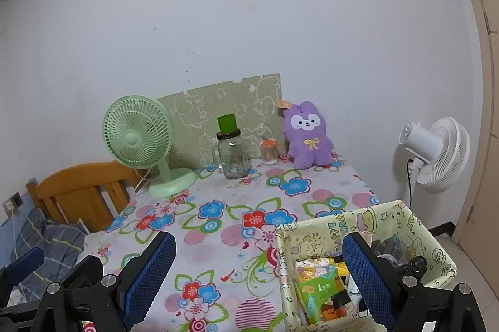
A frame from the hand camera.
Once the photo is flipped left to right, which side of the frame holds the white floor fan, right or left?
left

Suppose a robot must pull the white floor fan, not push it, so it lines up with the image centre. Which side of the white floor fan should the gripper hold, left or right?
left

